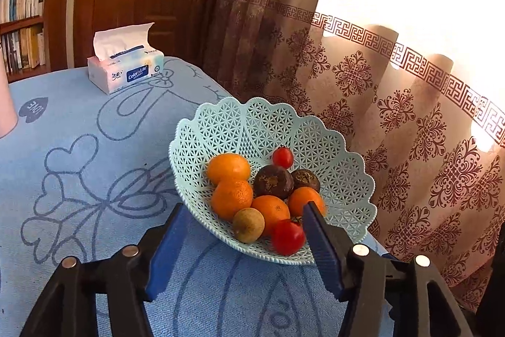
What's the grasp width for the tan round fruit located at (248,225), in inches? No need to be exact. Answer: 1 inch.
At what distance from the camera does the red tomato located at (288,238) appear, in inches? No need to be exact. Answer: 6 inches.
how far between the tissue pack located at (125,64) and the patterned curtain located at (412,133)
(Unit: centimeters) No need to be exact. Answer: 64 centimeters.
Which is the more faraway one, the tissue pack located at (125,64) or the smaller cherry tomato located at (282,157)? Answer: The tissue pack.
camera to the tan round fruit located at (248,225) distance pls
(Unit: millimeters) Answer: 163 millimeters.
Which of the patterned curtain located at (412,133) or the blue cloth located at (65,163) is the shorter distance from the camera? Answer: The blue cloth.
